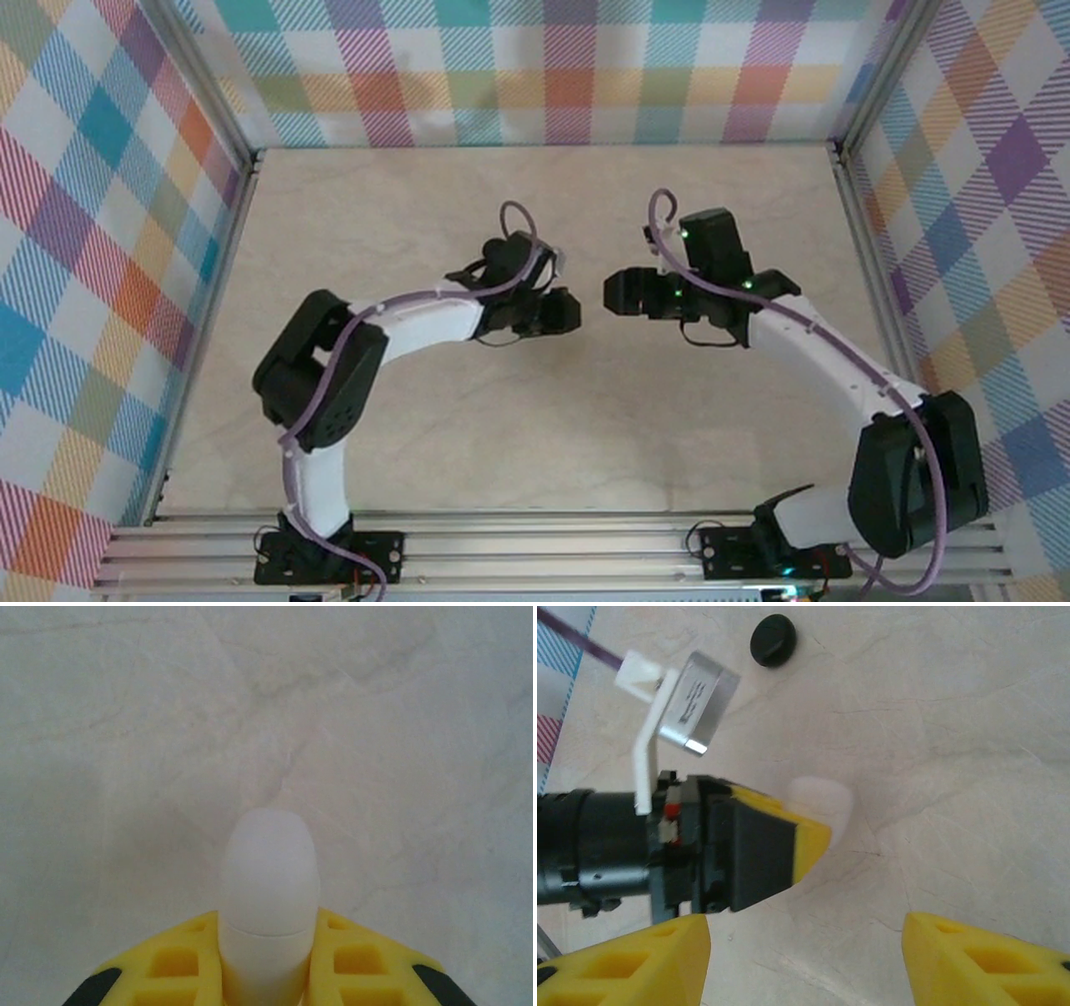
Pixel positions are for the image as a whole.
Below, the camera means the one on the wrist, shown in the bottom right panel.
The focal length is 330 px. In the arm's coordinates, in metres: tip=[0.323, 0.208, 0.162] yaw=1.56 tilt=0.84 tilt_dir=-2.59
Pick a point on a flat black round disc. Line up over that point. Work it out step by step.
Flat black round disc: pixel (773, 639)
Going straight down, the gripper lands at: (919, 902)
Offset right in the image ≈ -0.107 m
Offset up in the image ≈ 0.235 m
Image right, in the arm's axes = (cos(yaw), sin(yaw)) = (cos(1.56), sin(1.56)) = (0.011, 1.000)
Image up, in the arm's axes = (-sin(yaw), cos(yaw)) = (-1.000, 0.011)
Move = offset right × image right + offset up × image up = -0.107 × (0.011, 1.000) + 0.235 × (-1.000, 0.011) = (-0.236, -0.104) m
Target = tip + move = (0.323, 0.208) + (-0.236, -0.104) = (0.087, 0.104) m
Distance to move = √((-0.236)² + (-0.104)²) = 0.258 m
Lined up before moving (within 0.02 m)? 0.258 ≥ 0.02, so no
